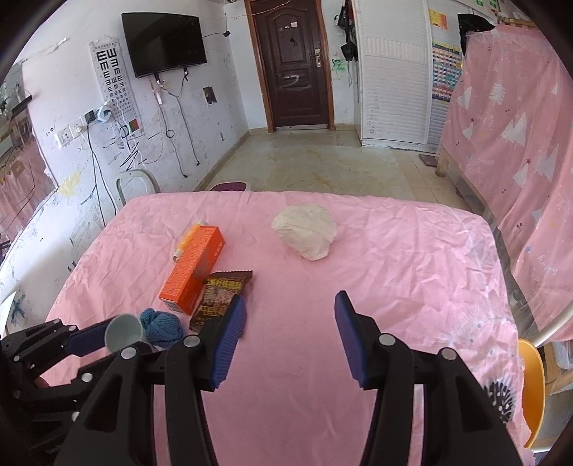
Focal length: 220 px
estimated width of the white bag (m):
0.051
